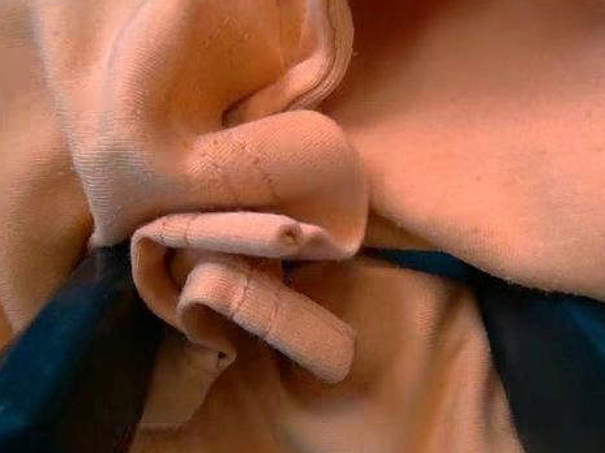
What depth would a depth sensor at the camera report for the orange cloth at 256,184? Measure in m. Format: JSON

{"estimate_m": 0.070}

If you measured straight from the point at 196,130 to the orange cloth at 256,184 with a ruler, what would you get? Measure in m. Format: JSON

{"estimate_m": 0.013}

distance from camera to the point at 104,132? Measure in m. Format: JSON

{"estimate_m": 0.067}

